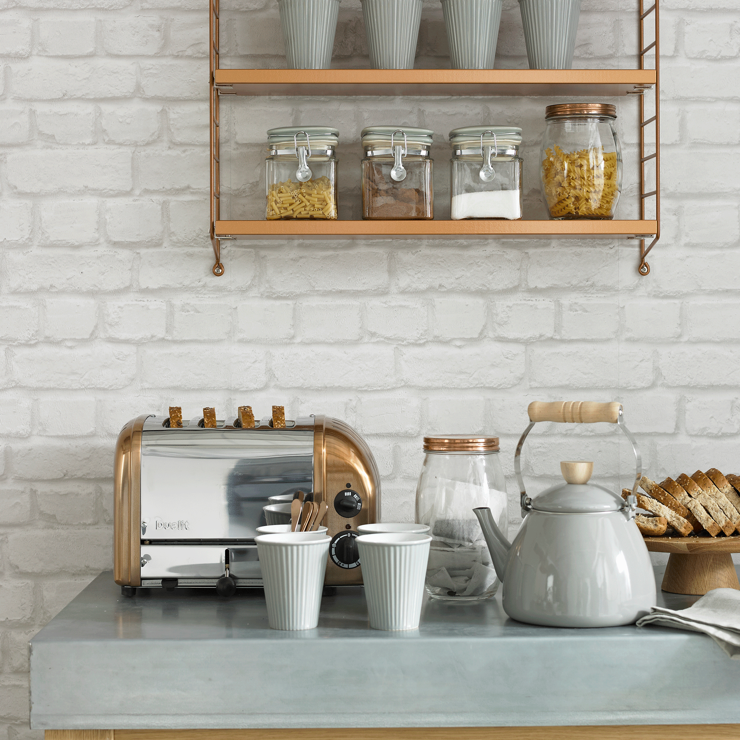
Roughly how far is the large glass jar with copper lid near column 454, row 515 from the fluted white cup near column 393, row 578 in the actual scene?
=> I get 0.17 meters.
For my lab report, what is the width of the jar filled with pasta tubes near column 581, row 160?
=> 0.11 meters wide.
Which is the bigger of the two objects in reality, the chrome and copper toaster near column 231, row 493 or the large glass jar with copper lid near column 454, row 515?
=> The chrome and copper toaster is bigger.
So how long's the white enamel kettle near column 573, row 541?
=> About 0.26 meters, I think.
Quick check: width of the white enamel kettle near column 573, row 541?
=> Just about 0.18 meters.
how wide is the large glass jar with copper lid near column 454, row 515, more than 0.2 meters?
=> nope
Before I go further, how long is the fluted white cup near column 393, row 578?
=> About 0.11 meters.
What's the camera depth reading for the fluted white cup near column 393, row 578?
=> Around 1.43 meters.
